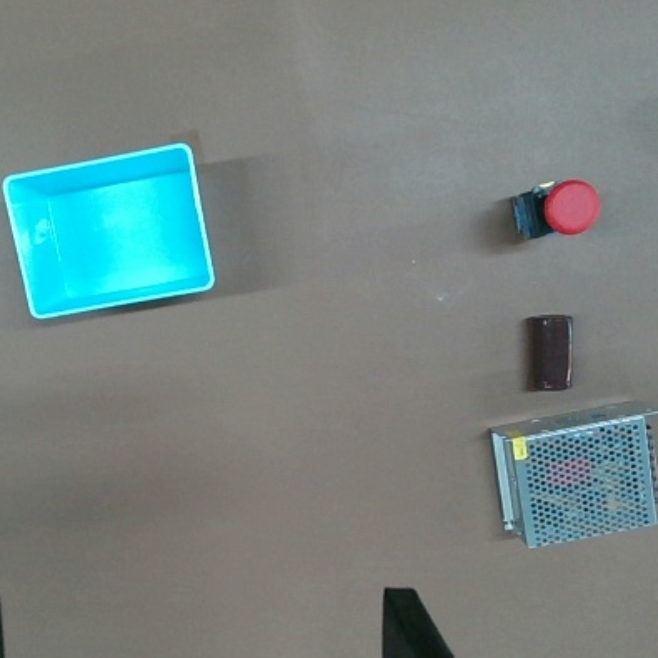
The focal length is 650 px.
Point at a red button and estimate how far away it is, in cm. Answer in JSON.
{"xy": [573, 204], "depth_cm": 46.0}
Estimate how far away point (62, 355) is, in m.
0.568
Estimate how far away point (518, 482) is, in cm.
53.4
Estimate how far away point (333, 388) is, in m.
0.565
